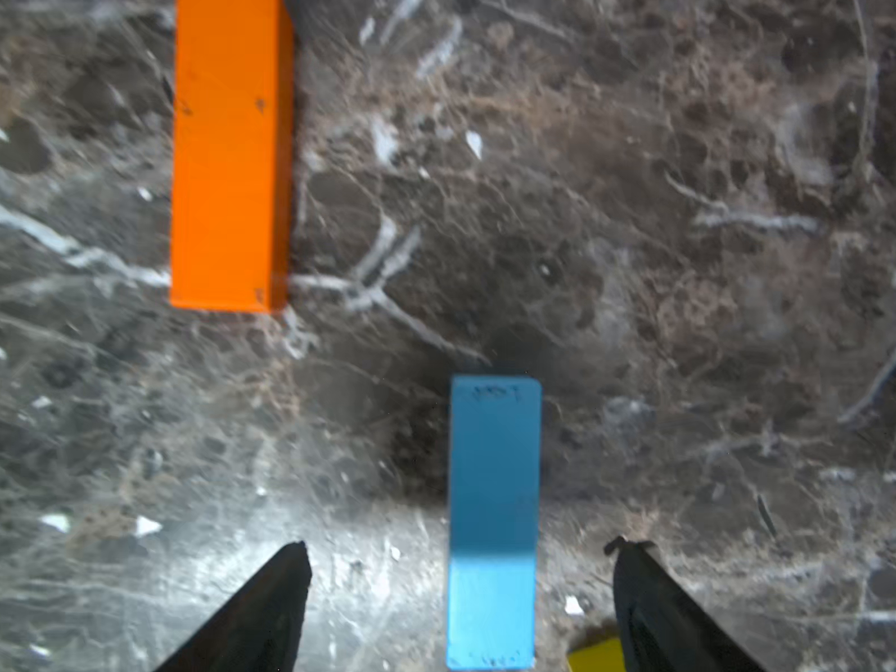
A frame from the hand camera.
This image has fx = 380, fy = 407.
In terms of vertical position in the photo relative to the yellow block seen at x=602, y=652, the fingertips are further up.
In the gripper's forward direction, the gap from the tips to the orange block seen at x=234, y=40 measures 73 mm.
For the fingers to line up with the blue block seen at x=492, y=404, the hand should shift 11 mm right.
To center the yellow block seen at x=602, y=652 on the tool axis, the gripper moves 51 mm right and 63 mm down.
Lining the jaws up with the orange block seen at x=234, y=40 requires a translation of 66 mm left and 113 mm up.
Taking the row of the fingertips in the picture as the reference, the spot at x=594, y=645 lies below it.
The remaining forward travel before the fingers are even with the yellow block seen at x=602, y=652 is 13 mm.
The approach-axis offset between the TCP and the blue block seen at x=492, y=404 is 36 mm.
